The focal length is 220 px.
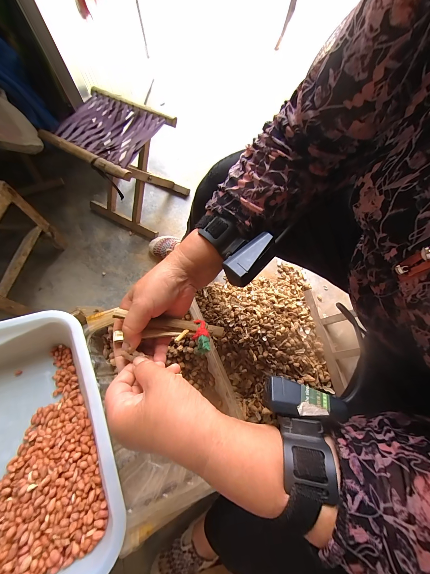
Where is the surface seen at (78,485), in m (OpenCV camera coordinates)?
(-0.202, 0.293, 0.326)

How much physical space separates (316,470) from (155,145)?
42.53 inches

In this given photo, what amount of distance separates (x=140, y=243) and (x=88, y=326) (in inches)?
19.29

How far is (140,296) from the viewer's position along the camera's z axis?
239mm

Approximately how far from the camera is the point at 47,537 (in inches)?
11.73

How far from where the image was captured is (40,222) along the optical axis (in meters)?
0.718

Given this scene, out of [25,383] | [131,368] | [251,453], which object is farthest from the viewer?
[25,383]

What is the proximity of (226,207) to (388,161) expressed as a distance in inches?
5.94

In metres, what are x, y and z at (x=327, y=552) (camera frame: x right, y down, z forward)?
(0.073, 0.173, 0.143)

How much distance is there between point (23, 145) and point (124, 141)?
0.346 meters

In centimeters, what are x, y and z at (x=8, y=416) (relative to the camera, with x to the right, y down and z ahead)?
(-35.4, 22.2, 37.7)

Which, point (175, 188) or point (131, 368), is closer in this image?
point (131, 368)

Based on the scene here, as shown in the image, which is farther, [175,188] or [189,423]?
[175,188]

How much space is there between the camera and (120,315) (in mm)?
248

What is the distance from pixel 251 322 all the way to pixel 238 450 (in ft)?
1.508

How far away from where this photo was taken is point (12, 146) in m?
0.718

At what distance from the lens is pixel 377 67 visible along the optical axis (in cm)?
16.1

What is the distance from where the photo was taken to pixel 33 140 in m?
0.700

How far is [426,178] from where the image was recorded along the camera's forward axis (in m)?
0.159

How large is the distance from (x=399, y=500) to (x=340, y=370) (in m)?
0.560

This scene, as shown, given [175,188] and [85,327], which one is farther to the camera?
[175,188]

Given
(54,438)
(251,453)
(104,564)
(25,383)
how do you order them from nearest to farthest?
(251,453) → (104,564) → (54,438) → (25,383)

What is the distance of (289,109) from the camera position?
0.768ft
